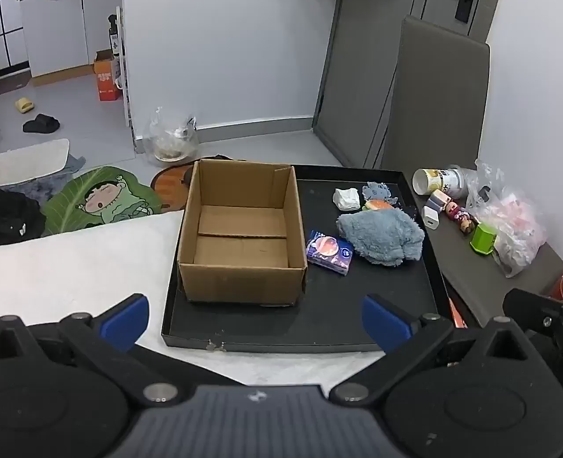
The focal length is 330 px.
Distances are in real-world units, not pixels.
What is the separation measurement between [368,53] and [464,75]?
59.9 cm

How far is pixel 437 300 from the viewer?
47.0 centimetres

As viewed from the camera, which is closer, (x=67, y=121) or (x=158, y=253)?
(x=158, y=253)

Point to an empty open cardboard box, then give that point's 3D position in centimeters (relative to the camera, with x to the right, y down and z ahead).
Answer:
[242,232], at (-6.1, 0.6, 51.1)

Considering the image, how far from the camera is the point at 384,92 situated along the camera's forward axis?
3.743ft

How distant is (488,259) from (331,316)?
411mm

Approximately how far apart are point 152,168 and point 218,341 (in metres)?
1.090

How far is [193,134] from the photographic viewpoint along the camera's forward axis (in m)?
1.310

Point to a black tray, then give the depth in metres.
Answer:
[304, 329], 0.424 metres

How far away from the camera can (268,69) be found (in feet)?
4.374

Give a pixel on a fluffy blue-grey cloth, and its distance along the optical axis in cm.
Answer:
(382, 239), 47.9 cm

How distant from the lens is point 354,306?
45.4 cm

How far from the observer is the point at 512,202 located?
64.6cm

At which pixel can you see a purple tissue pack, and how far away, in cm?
(328, 251), 48.9 cm

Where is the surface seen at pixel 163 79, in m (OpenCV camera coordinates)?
(-0.472, -0.606, 1.167)

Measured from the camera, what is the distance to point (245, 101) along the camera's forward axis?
55.47 inches

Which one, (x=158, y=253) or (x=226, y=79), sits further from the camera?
(x=226, y=79)

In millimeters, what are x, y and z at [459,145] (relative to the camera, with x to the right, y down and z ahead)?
(484, -218, 765)

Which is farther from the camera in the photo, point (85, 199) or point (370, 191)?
point (85, 199)

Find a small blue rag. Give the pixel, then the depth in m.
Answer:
(379,191), 0.590 m

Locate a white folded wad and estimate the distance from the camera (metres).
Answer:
(346,198), 0.559 metres

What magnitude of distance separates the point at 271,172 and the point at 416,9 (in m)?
0.879

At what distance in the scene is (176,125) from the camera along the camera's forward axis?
125.3 cm
